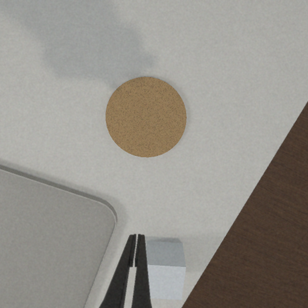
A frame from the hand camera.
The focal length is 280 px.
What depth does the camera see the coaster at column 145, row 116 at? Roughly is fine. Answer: It's 0.36 m away.
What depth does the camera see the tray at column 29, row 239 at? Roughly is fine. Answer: It's 0.42 m away.
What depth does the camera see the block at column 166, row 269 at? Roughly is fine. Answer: It's 0.37 m away.
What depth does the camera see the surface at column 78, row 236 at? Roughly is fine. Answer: It's 0.41 m away.
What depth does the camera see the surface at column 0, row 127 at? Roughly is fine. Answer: It's 0.37 m away.
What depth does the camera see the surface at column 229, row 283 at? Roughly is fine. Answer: It's 1.45 m away.
